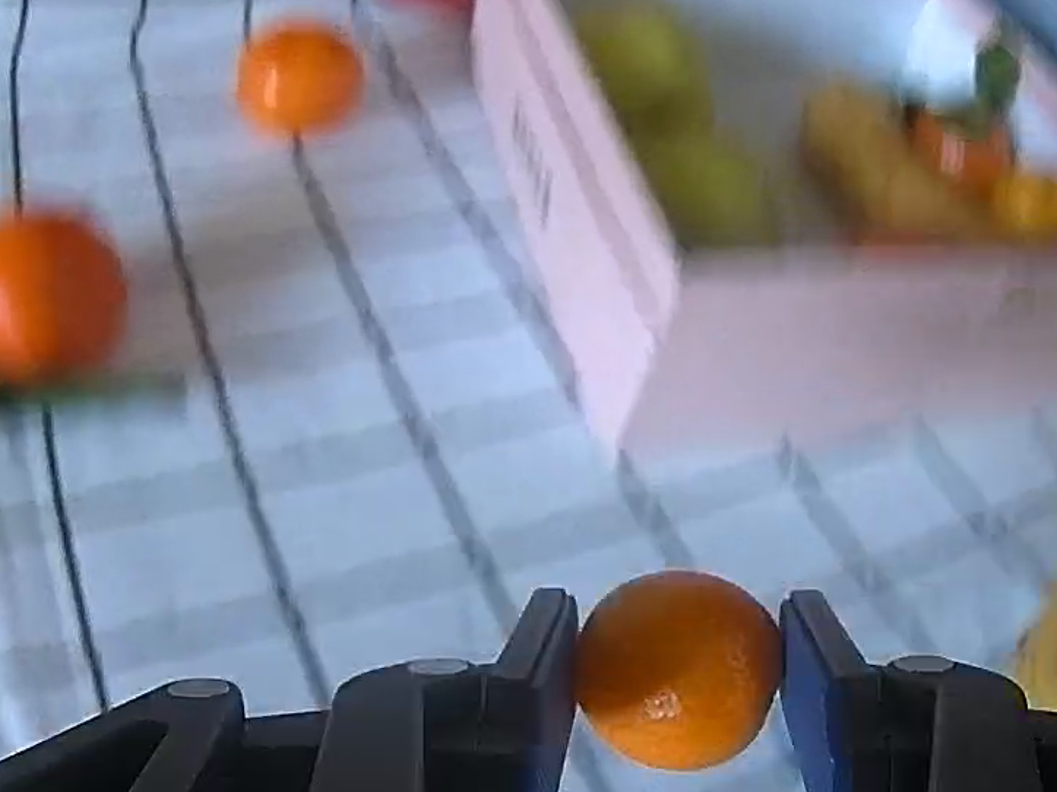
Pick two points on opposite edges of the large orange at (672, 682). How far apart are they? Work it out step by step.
True size ≈ 2.5 cm
Edge pixels: (647, 764), (706, 574)
Apparent size = √((706 - 647)² + (764 - 574)²) = 199 px
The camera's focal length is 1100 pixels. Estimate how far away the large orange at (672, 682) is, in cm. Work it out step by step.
Distance from the camera = focal length × true size / apparent size = 1100 × 2.5 / 199 = 13.8 cm
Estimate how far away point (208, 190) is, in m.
0.326
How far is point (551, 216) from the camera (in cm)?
31.6
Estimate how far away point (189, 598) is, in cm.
23.0
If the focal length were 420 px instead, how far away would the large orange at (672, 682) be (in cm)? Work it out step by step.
Distance from the camera = focal length × true size / apparent size = 420 × 2.5 / 199 = 5.3 cm
